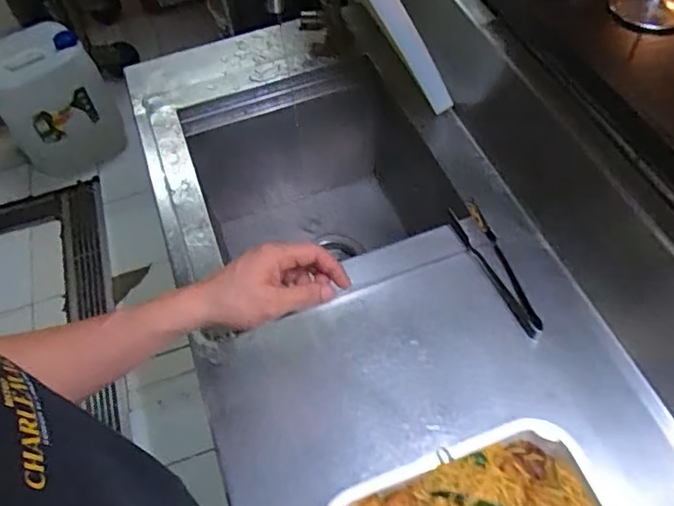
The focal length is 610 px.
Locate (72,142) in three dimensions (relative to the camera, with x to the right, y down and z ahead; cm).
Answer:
(-87.0, -36.3, 199.9)

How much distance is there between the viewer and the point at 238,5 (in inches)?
52.82

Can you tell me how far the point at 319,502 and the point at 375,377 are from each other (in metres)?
0.140

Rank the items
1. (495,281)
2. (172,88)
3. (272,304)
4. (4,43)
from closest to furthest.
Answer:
(272,304) < (495,281) < (172,88) < (4,43)

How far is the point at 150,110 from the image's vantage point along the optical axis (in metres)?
0.914

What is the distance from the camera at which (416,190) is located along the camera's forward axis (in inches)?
41.67

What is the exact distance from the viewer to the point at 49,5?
2.041 meters

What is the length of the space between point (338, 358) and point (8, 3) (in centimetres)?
191.7

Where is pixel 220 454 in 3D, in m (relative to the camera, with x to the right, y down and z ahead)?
(-0.116, 0.201, 0.603)

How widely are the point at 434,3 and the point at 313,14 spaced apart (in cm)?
21.9

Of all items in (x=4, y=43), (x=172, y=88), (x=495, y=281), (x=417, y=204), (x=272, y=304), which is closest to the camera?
(x=272, y=304)

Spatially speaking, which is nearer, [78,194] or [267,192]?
[267,192]

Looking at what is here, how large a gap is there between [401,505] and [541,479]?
0.123m

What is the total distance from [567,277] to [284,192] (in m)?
0.552

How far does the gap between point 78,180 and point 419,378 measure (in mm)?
1770

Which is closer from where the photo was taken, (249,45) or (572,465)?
(572,465)

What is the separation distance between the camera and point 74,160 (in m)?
2.033

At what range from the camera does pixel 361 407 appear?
62.3cm

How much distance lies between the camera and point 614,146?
0.586 m

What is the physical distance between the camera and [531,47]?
66.1cm

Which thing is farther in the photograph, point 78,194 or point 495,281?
point 78,194

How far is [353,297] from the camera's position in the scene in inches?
27.45

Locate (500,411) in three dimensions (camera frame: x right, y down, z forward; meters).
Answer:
(0.163, 0.157, 0.604)
